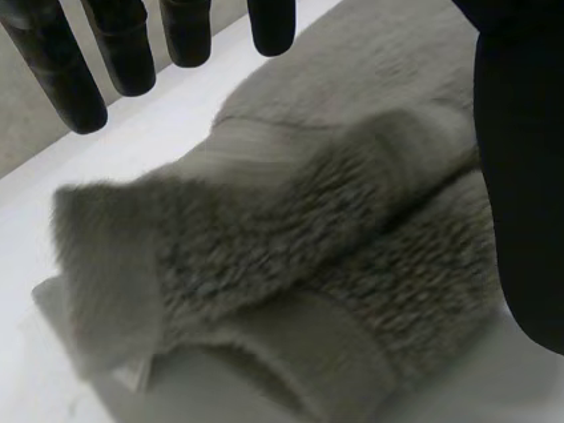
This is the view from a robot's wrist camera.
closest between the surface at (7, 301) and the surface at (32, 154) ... The surface at (7, 301)
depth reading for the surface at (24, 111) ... 61.5 cm
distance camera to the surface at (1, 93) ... 60.0 cm
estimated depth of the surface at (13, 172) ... 60.6 cm
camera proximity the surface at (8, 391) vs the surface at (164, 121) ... The surface at (8, 391)
